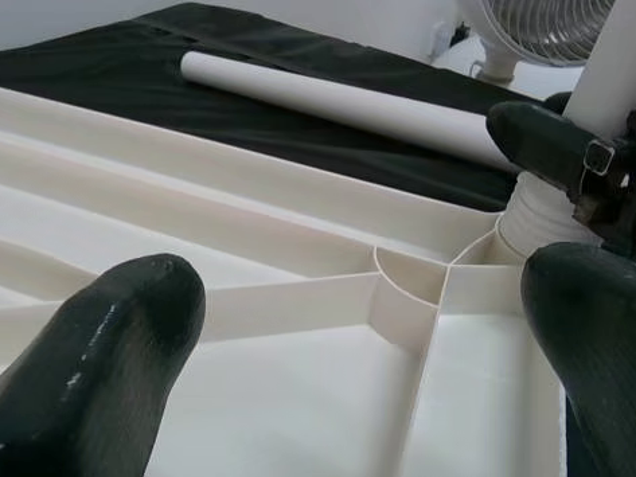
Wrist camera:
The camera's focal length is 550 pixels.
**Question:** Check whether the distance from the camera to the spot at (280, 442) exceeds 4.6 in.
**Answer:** yes

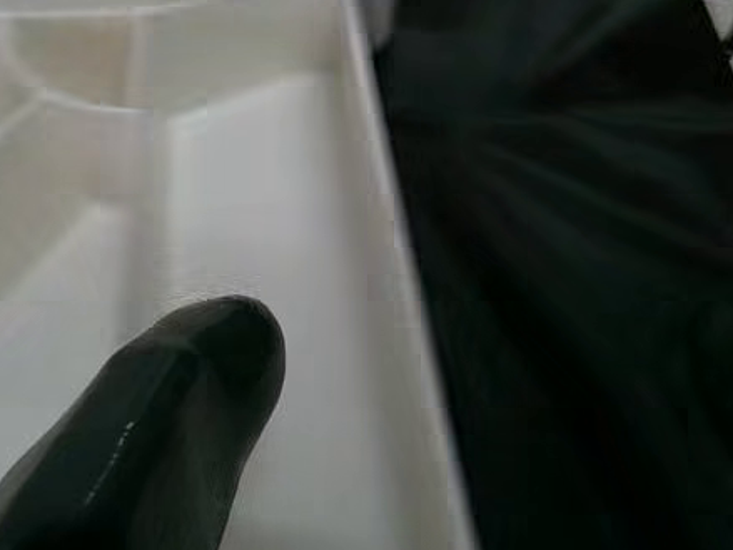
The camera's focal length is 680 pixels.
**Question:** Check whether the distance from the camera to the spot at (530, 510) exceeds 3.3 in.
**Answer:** yes

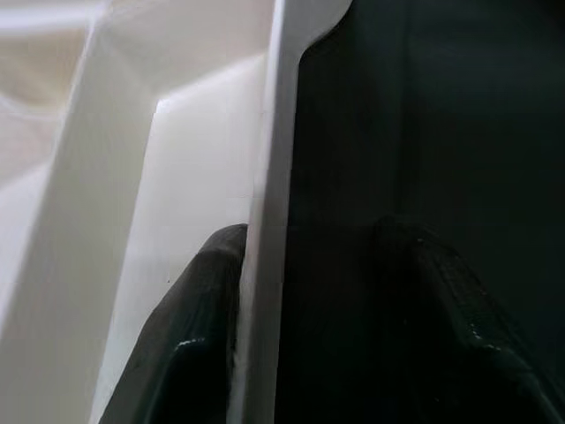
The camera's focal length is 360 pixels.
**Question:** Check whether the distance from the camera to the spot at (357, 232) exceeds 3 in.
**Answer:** yes

